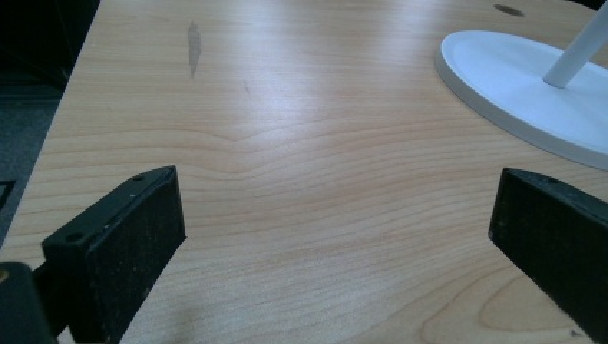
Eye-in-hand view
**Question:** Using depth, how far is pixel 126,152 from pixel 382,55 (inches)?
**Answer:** Estimated: 8.9 inches.

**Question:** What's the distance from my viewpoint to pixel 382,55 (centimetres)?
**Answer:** The depth is 28.3 centimetres.

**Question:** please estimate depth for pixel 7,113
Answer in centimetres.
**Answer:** Estimated at 103.9 centimetres.

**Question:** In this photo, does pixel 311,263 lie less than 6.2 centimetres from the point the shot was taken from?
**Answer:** Nope.

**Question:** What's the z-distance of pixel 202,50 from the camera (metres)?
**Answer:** About 0.236 metres.

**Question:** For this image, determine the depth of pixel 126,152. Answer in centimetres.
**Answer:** I'd estimate 15.5 centimetres.

